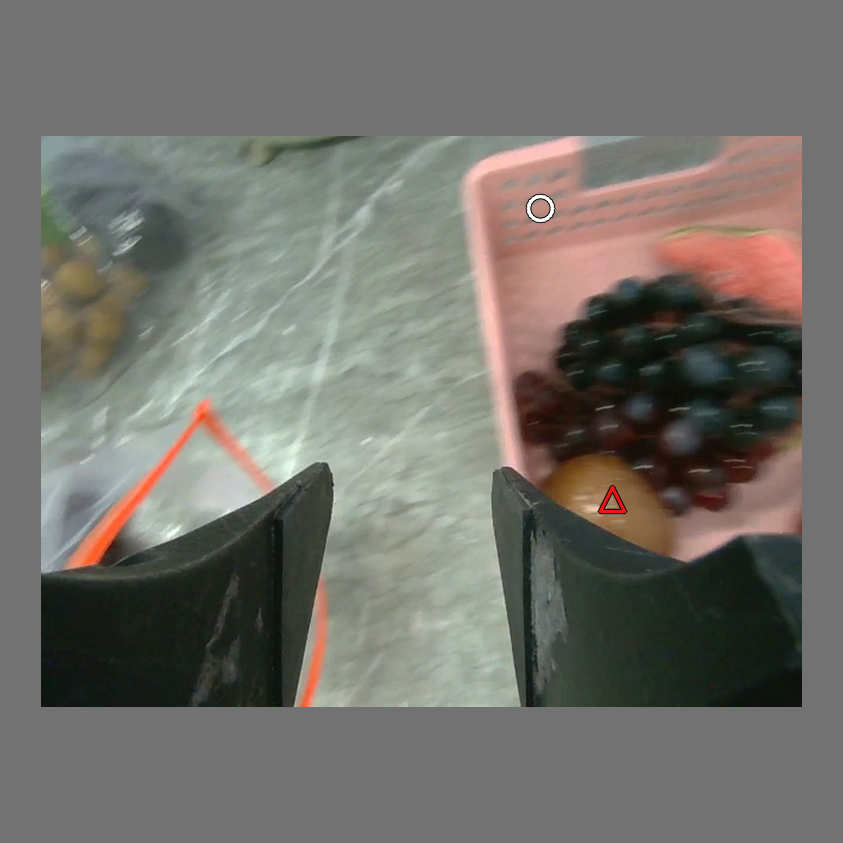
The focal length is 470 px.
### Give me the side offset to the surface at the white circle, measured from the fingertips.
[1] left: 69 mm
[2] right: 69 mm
[2] right: 69 mm

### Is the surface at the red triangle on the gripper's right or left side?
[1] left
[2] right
[2] right

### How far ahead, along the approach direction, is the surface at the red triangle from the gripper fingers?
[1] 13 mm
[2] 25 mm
[2] 25 mm

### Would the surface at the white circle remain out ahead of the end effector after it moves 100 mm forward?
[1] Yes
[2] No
[1] Yes

